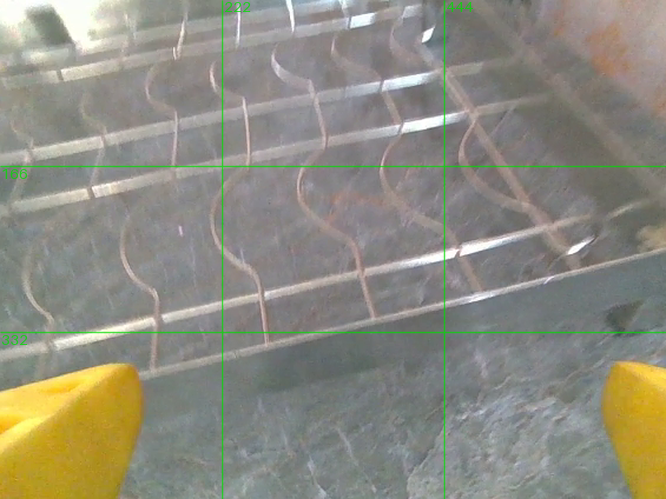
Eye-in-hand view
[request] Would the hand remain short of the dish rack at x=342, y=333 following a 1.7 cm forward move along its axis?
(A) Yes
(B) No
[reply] A
